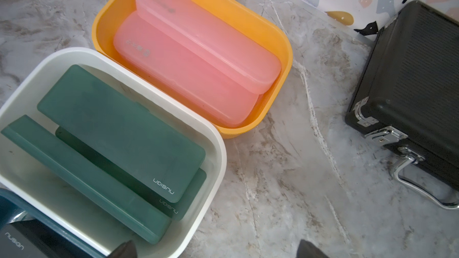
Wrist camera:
If this photo were rotated 90 degrees clockwise, would the black briefcase end up nearer the top or bottom?
bottom
To separate the black briefcase from the gripper, is it good advice to move the black briefcase toward the camera image's right?
yes
